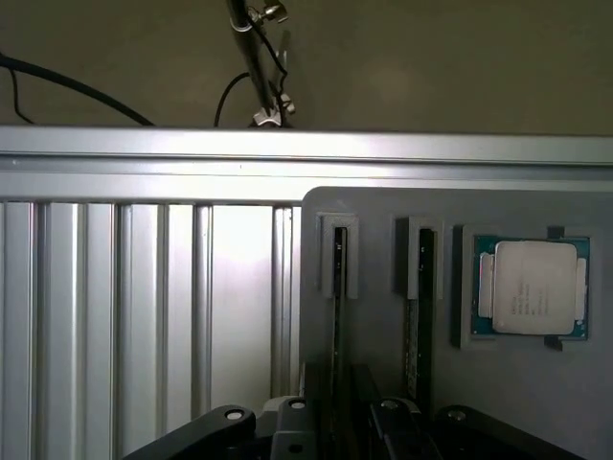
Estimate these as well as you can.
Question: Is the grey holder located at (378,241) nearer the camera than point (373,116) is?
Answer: Yes

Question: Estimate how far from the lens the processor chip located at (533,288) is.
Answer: 16.8 cm from the camera.

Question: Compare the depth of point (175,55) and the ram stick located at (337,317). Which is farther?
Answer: Point (175,55) is further away.

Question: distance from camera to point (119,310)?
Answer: 18.6 cm or so.

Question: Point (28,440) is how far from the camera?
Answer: The depth is 18.3 cm.

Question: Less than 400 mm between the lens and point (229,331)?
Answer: Yes

